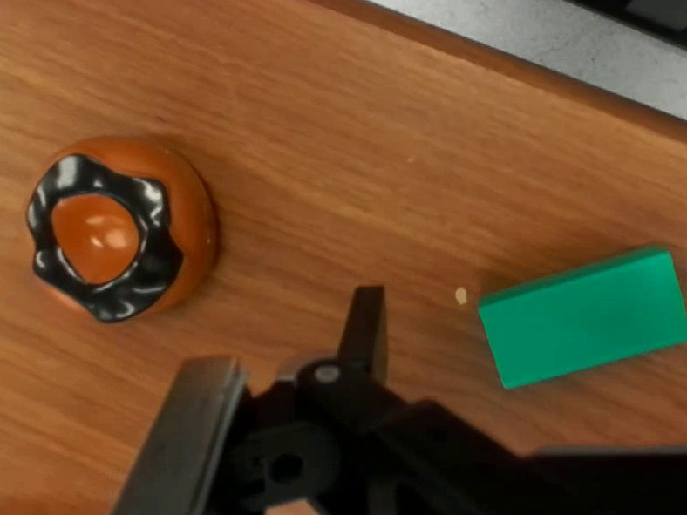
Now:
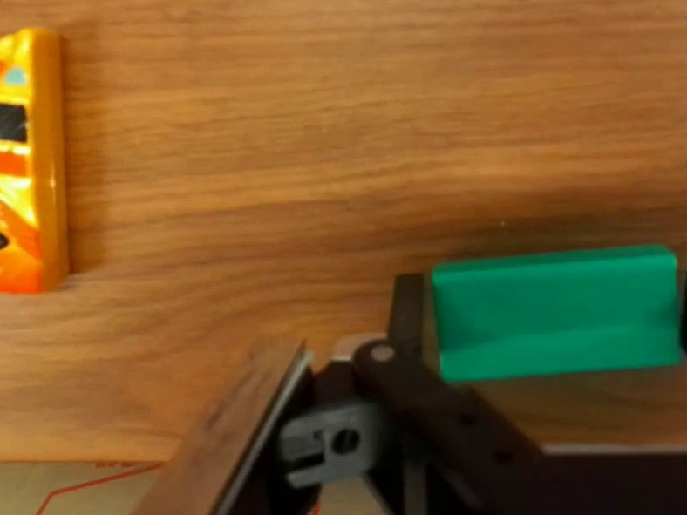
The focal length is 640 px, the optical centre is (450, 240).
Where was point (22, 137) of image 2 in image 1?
out of view
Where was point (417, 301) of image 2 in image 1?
on the gripper
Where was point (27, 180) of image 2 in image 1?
out of view
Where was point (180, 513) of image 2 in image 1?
on the gripper
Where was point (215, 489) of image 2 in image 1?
on the gripper
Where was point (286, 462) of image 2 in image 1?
on the gripper
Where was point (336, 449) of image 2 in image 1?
on the gripper
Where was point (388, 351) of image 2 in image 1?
on the gripper
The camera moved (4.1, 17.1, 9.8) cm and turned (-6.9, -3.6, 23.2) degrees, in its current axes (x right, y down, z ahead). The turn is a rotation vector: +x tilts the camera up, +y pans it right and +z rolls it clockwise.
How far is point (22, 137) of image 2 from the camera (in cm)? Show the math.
Match in image 1: out of view, so can't triangulate
Depth ≈ 16.2 cm
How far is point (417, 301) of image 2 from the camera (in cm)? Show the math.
Match in image 1: it moves with the camera, so can't triangulate
Depth ≈ 14.6 cm
